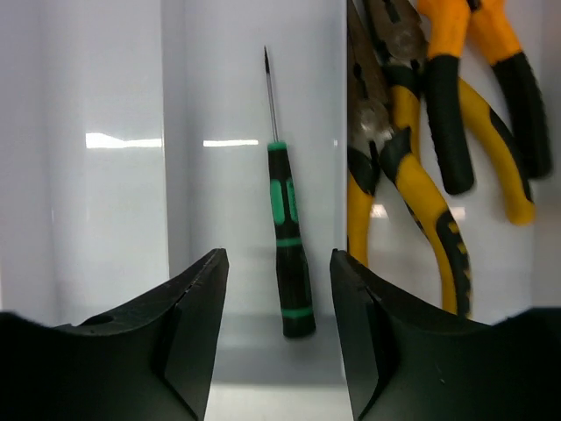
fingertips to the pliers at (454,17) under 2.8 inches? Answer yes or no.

No.

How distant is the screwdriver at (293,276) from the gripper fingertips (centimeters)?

2.5 centimeters.

